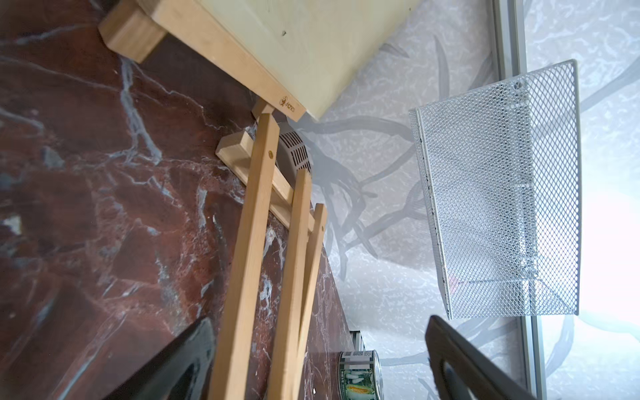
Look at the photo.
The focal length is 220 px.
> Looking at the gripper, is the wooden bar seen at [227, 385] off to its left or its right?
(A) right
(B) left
B
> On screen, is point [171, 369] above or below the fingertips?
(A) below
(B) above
A
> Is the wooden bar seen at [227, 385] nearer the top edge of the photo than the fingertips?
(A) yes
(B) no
B
